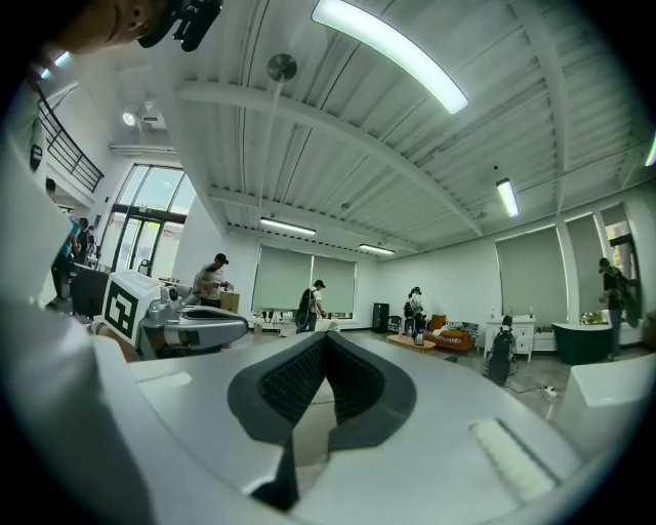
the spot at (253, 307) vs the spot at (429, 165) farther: The spot at (253, 307).
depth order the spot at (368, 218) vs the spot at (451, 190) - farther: The spot at (368, 218).
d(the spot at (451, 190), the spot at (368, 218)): 1.71 m.
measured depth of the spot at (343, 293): 5.51 m.
